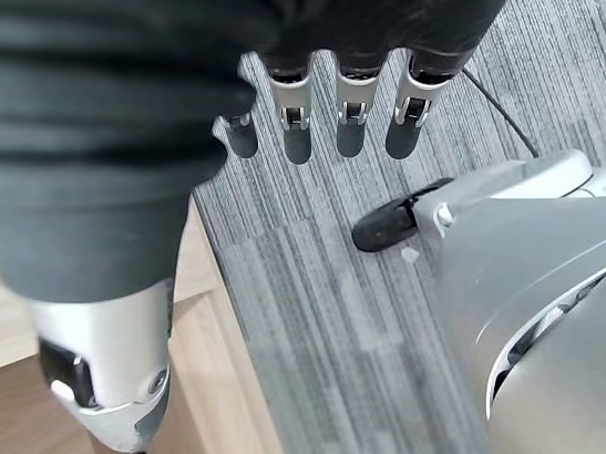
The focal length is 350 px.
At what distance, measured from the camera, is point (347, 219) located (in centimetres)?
60.9

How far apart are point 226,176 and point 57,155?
62.1 centimetres

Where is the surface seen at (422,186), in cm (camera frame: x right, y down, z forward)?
(19.2, -6.6, 58.0)

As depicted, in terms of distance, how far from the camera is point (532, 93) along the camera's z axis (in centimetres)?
54.2

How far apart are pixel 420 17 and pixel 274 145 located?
22.18 inches

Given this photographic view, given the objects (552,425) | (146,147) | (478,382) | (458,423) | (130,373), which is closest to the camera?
(146,147)

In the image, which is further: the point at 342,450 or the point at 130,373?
the point at 342,450

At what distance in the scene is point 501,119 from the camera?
21.75 inches

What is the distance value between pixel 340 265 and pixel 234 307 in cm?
22.1

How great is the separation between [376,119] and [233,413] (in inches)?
22.14

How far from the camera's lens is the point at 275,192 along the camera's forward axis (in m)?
0.630

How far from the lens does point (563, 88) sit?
1.754ft

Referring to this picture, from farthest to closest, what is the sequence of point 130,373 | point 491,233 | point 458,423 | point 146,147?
point 458,423, point 491,233, point 130,373, point 146,147

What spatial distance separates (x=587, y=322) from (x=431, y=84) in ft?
0.306

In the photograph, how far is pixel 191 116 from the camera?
5.3 centimetres

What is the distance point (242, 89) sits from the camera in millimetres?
62

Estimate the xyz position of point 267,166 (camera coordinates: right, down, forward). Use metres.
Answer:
(-0.065, -0.110, 0.629)

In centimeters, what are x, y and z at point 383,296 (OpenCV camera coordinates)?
(13.6, 11.8, 60.6)

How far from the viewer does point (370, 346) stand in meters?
0.618

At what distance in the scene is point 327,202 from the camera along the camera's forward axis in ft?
2.011

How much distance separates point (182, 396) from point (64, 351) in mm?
655

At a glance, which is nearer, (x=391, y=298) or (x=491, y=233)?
(x=491, y=233)

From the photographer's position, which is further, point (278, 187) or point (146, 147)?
point (278, 187)
